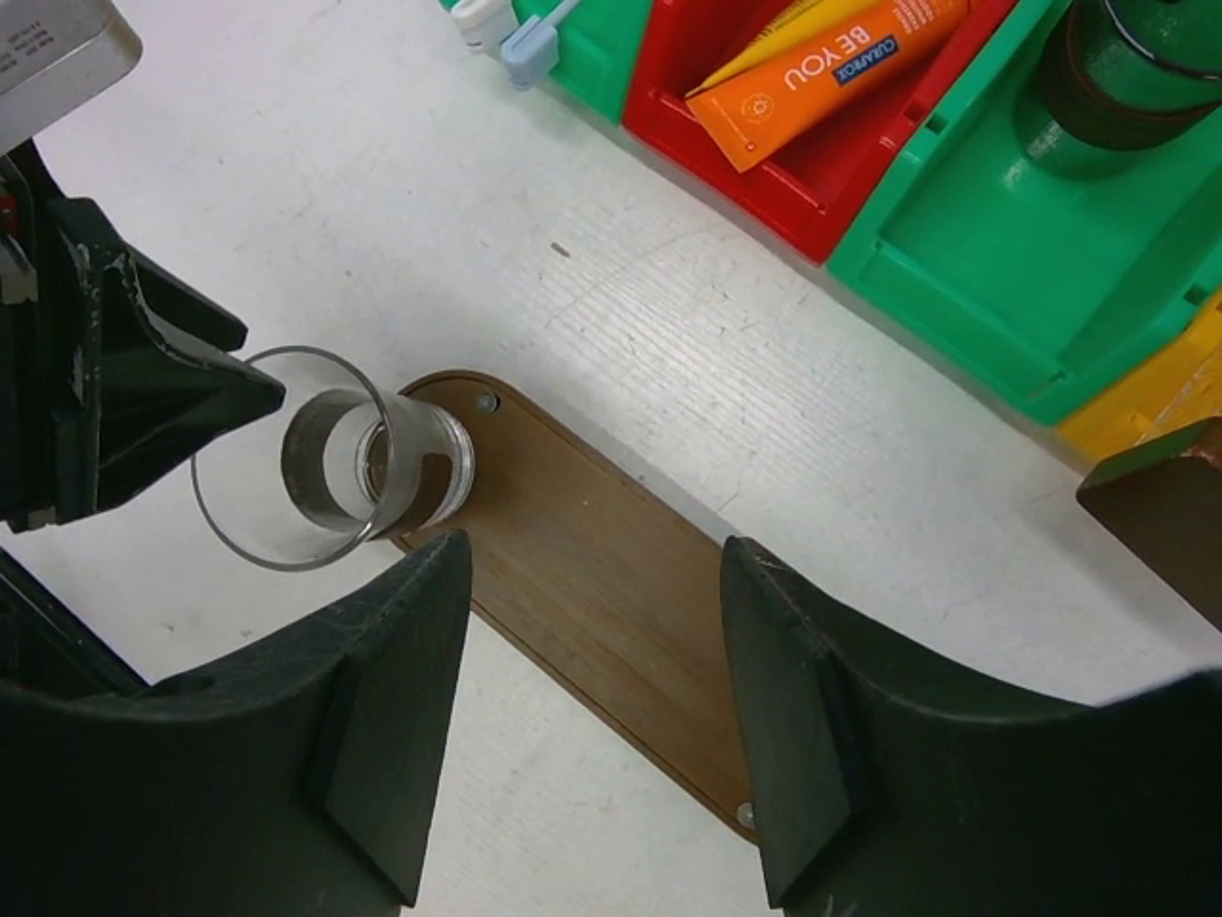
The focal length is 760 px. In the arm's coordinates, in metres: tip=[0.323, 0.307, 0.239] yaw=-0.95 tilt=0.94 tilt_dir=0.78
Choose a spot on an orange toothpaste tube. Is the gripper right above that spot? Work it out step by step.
Orange toothpaste tube: at (753, 113)
Spot straight below the gripper: (693, 519)
Offset right in the image ≈ 0.031 m
Offset up in the image ≈ 0.182 m
Image right, in the arm's axes = (cos(yaw), sin(yaw)) = (cos(-0.95), sin(-0.95)) = (0.582, -0.813)
Image up, in the arm's axes = (-sin(yaw), cos(yaw)) = (0.813, 0.582)
Move = offset right · image right + offset up · image up = 0.031 · (0.582, -0.813) + 0.182 · (0.813, 0.582) = (0.166, 0.081) m
Goal = tip + move = (0.323, 0.307) + (0.166, 0.081) = (0.489, 0.388) m
Length of the move = √(0.166² + 0.081²) = 0.185 m
Lined up (within 0.02 m)? 0.185 ≥ 0.02, so no
